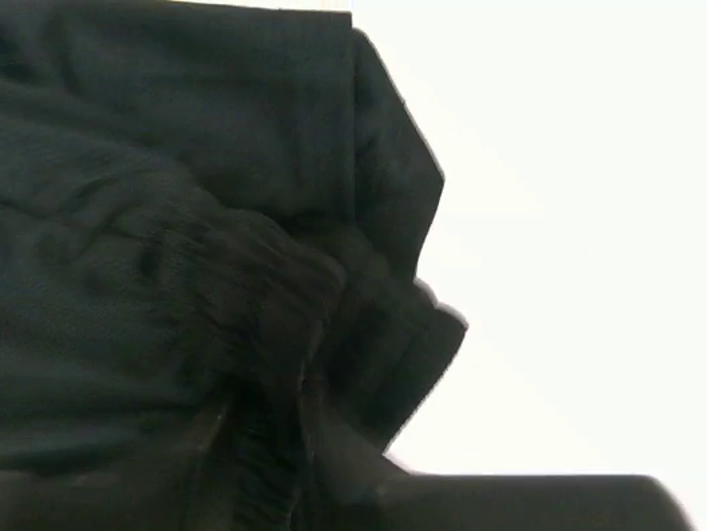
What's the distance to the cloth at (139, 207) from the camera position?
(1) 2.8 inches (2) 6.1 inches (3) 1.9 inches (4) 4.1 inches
(2)
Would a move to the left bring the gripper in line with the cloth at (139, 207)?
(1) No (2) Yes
(2)
